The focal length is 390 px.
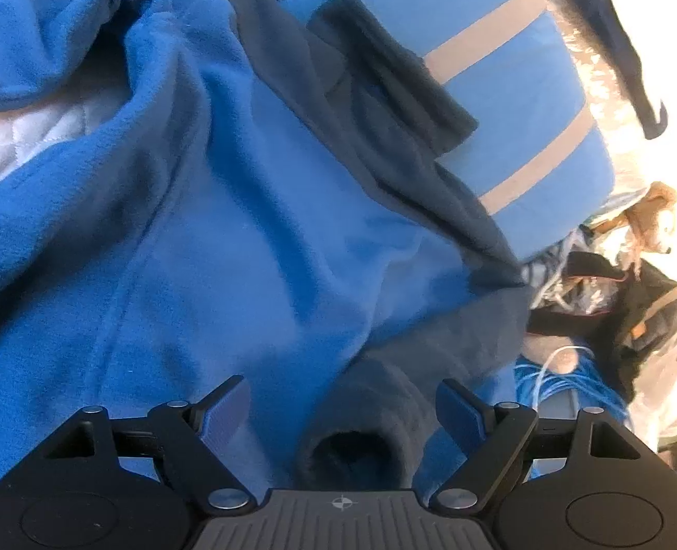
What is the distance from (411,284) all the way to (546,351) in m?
0.393

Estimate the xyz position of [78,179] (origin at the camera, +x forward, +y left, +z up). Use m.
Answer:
(0.118, 0.096, 0.036)

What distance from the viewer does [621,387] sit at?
0.557 m

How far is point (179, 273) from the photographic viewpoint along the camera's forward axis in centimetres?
17.9

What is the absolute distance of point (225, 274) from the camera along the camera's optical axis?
20.5cm

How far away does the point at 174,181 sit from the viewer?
20.2 centimetres

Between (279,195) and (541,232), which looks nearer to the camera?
(279,195)

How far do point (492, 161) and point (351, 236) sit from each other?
0.992 ft

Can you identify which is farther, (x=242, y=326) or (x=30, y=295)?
(x=242, y=326)

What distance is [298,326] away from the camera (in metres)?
0.233

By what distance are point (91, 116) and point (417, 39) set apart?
1.195 ft

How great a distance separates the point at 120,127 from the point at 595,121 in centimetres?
67.3

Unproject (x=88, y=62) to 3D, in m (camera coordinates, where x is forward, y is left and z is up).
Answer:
(0.167, 0.145, 0.125)

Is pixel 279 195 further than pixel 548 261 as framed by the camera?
No

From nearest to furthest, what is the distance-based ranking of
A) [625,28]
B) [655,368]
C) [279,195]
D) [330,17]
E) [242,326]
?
[242,326]
[279,195]
[330,17]
[625,28]
[655,368]

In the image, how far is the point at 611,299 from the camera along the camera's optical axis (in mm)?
626

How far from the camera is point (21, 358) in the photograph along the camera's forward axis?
104mm

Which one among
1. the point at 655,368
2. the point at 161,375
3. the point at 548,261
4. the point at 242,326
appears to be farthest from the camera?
the point at 655,368

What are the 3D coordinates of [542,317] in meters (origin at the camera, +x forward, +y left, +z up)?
(0.619, -0.361, -0.072)

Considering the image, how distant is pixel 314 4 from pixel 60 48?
1.005 ft

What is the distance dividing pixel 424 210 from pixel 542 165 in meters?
0.242

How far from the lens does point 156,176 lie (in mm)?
190

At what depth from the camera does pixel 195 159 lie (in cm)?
22.4
